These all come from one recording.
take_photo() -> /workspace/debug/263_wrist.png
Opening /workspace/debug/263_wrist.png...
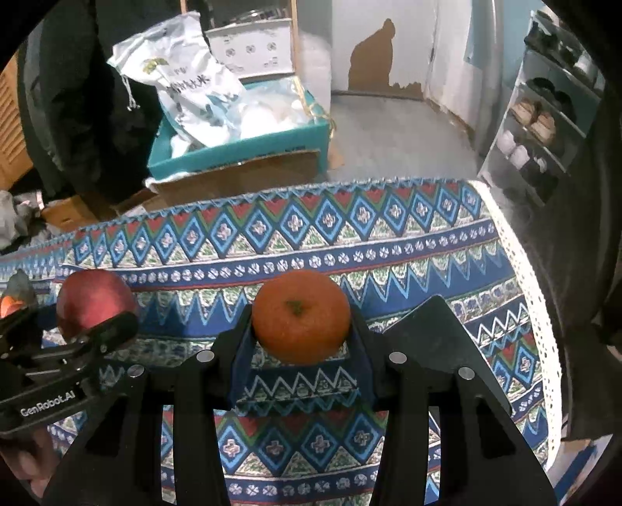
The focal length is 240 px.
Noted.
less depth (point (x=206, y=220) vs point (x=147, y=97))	Point (x=206, y=220)
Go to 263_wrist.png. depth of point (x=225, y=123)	41 cm
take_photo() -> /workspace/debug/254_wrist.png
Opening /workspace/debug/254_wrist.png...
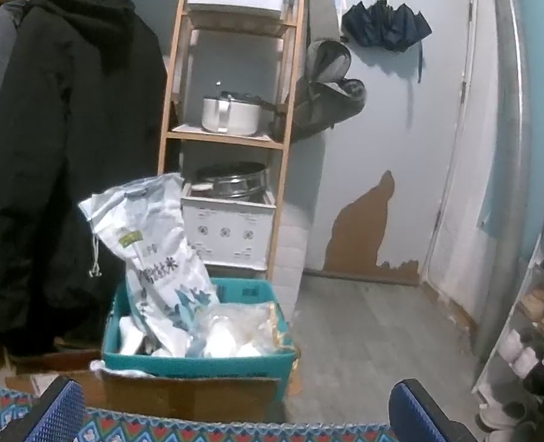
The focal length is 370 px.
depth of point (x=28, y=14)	55 cm
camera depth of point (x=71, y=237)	67 cm
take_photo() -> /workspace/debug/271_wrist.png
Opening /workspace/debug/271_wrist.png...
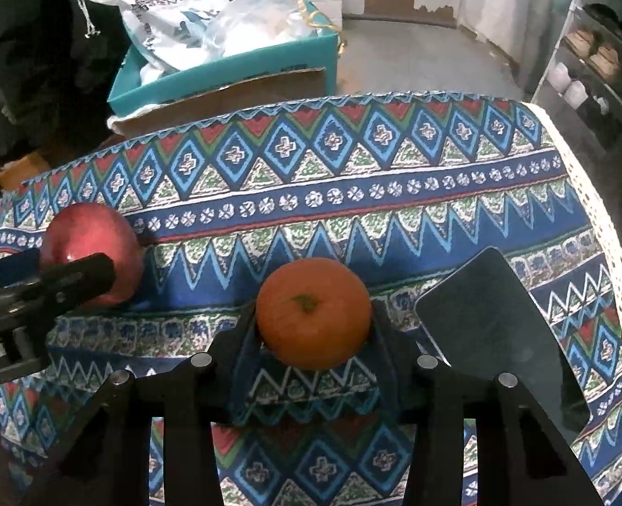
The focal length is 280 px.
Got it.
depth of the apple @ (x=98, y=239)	12 cm
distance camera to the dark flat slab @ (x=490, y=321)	14 cm
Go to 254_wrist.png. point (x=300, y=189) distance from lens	119 cm
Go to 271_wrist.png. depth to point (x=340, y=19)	73 cm
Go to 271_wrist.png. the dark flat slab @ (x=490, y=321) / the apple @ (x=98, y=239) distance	22 cm
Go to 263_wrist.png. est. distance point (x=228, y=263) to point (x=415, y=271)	18 cm
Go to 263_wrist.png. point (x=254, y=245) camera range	23 cm
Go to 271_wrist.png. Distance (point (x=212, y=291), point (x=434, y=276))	14 cm
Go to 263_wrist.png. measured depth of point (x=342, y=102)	123 cm
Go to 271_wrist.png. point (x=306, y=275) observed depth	10 cm
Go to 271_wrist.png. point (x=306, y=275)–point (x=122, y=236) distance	11 cm
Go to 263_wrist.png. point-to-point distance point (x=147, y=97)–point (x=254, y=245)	46 cm
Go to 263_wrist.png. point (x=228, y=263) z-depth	23 cm
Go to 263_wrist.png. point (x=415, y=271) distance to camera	22 cm
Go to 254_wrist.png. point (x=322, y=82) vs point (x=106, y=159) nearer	Point (x=106, y=159)
